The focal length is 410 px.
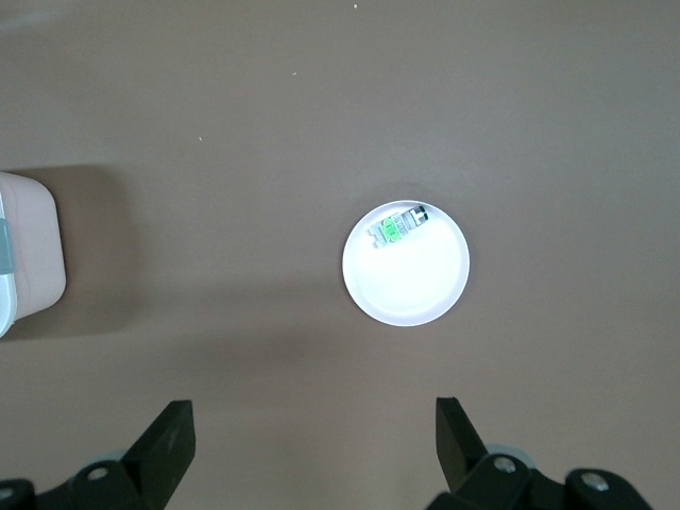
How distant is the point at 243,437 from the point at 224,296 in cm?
22.5

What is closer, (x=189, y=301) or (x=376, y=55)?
(x=376, y=55)

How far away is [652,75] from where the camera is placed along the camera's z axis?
22.94 inches

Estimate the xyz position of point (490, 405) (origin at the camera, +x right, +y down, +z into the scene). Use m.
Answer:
(0.229, 0.230, 0.632)

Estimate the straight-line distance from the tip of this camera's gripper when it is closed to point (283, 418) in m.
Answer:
0.520

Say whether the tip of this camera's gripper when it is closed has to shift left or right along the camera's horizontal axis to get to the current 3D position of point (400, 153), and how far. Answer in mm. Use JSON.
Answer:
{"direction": "right", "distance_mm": 95}

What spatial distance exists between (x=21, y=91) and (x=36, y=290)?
0.980 feet

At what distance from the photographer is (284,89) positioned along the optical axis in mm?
594

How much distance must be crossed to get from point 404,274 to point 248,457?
0.380 metres

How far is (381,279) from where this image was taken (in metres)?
0.614

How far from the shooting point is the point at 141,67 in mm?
595

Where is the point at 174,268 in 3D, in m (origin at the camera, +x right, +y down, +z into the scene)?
(-0.254, 0.018, 0.621)

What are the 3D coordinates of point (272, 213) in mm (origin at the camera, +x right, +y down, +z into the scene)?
(-104, -65, 611)

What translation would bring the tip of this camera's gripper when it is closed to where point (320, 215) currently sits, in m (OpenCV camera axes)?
(-0.022, -0.121, 0.446)

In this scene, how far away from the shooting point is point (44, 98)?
0.601 m

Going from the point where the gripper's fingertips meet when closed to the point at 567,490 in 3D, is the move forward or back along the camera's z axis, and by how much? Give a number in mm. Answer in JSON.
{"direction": "back", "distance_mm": 66}

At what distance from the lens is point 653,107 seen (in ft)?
1.925

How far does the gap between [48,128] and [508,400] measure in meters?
0.807

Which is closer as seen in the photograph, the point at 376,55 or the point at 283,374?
the point at 376,55

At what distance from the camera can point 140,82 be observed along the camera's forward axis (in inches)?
23.49

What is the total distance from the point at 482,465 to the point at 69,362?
714 mm

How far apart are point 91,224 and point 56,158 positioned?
109 mm

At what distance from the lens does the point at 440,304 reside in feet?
1.999

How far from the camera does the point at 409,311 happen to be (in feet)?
2.020
